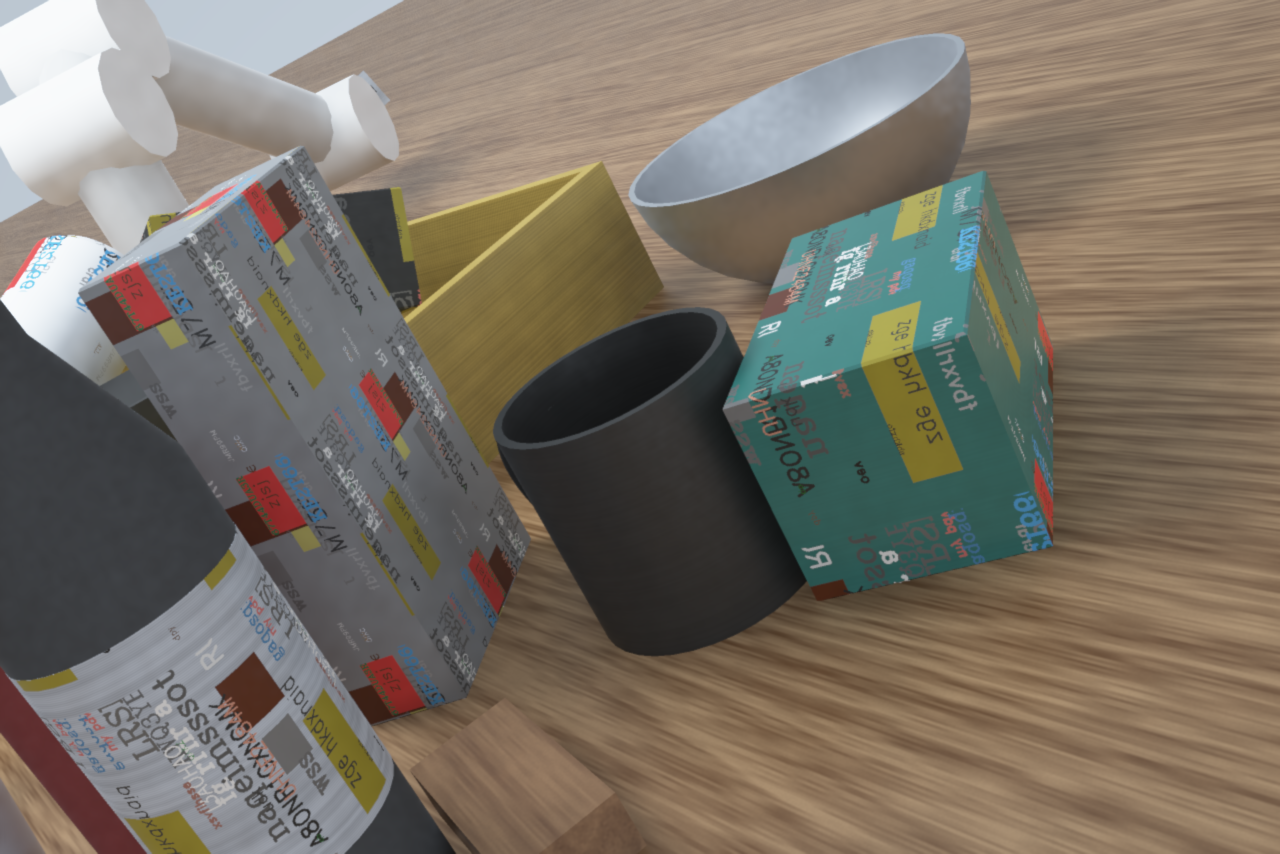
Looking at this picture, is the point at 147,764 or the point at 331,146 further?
the point at 331,146

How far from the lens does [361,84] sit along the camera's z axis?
1.30m

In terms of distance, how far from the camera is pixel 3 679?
1.206 ft

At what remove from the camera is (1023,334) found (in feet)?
1.41

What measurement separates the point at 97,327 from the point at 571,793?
0.57m

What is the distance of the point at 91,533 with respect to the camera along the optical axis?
11.55 inches

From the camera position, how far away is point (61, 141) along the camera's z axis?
3.284 ft

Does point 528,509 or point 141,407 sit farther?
point 141,407

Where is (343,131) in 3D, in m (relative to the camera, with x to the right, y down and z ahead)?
(-0.270, -0.269, 1.263)

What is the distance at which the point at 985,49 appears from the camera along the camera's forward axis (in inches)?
33.88

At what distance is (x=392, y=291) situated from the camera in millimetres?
671

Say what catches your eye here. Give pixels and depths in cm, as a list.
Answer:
- box (902,394): 36.7 cm

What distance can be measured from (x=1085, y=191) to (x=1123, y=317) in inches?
5.16

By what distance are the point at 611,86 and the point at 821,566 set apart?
1.06m

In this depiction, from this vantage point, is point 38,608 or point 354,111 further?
point 354,111

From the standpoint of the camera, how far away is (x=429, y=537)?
1.523ft

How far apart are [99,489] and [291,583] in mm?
149

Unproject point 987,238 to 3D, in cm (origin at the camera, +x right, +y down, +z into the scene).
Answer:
(10.5, -5.7, 42.0)
